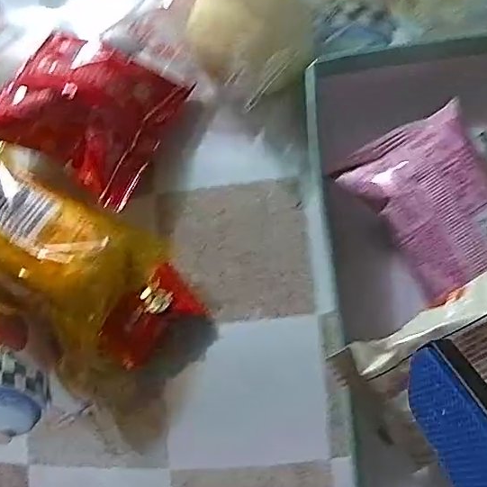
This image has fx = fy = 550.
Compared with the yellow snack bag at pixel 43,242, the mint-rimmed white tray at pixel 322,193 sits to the right in the photo.
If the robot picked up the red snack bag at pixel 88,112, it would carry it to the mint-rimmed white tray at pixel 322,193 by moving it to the right in the frame.
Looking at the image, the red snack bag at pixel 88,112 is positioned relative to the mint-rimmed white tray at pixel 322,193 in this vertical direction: up.
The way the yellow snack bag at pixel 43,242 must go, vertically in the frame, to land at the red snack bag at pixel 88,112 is up.
